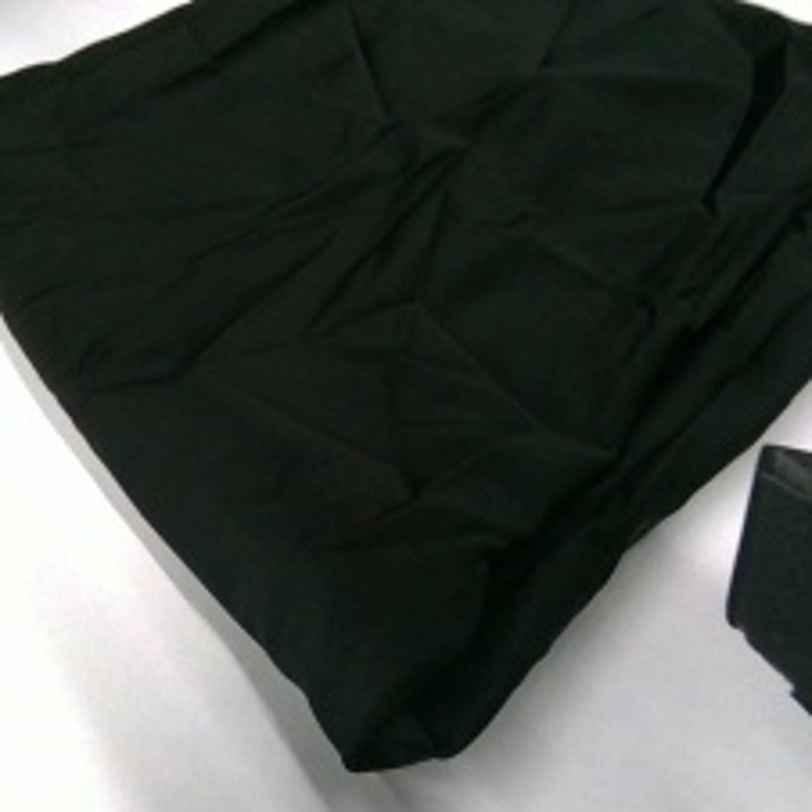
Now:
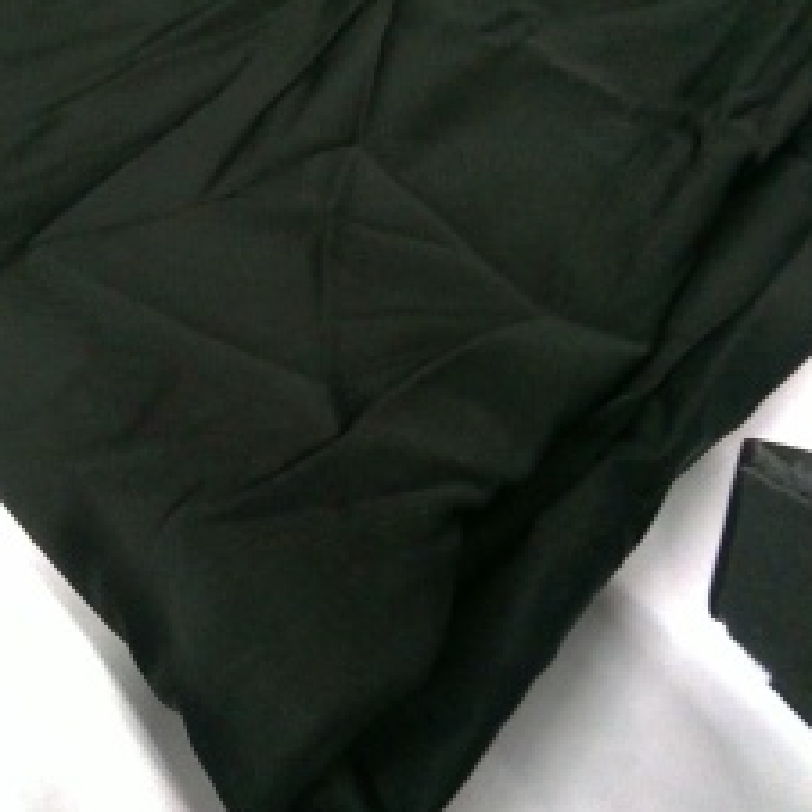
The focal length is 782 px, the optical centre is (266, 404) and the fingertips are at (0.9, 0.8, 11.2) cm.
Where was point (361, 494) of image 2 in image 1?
[426, 537]
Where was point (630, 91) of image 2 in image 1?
[608, 274]
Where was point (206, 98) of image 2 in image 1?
[306, 261]
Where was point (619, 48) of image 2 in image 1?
[601, 243]
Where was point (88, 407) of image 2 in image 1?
[236, 477]
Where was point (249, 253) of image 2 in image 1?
[343, 376]
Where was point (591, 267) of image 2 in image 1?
[577, 398]
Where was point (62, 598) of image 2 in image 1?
[210, 615]
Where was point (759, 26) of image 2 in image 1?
[697, 235]
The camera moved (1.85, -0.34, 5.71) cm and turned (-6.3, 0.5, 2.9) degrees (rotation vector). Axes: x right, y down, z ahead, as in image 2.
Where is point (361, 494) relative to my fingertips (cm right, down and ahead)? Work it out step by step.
Match in image 1: (426, 537)
Lens distortion: small
Without the rotation = (426, 537) rotated by (6.3, -0.5, -2.9) degrees = (421, 442)
Parallax in x = 421 - 361 = 60 px
Pixels from centre = 421 - 266 = 155 px
Depth = (focal length × move right - pixels from centre × move ahead) / parallax = (782 × 1.85 - 155 × 5.71) / 60 = (1446.7 - 885.05) / 60 = 561.65 / 60 = 9.4 cm
Right of the camera = (x - centre x) × depth / focal length = (361 - 266) × 9.4 / 782 = 1.1 cm
Down from the camera = (y - centre y) × depth / focal length = (494 - 404) × 9.4 / 782 = 1.1 cm
Offset = (right, down, depth) - fingertips = (1.1, 1.1, 9.4) - (0.9, 0.8, 11.2) = (0.2, 0.3, -1.8) cm
Would the fingertips close on that exact spot? yes
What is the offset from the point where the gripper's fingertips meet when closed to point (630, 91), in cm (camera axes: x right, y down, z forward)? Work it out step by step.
Match in image 1: (608, 274)
Lens distortion: small
Without the rotation = (608, 274) rotated by (6.3, -0.5, -2.9) degrees = (599, 167)
Parallax in y = 167 - 91 = 76 px
Pixels from centre = 167 - 404 = -237 px
Depth = (focal length × move down - pixels from centre × move ahead) / parallax = (782 × (-0.34) - (-237) × 5.71) / 76 = (-265.88 - (-1353.27)) / 76 = 1087.39 / 76 = 14.3 cm
Right of the camera = (x - centre x) × depth / focal length = (630 - 266) × 14.3 / 782 = 6.7 cm
Down from the camera = (y - centre y) × depth / focal length = (91 - 404) × 14.3 / 782 = -5.7 cm
Offset = (right, down, depth) - fingertips = (6.7, -5.7, 14.3) - (0.9, 0.8, 11.2) = (5.8, -6.5, 3.1) cm
Would the fingertips close on that exact spot? no
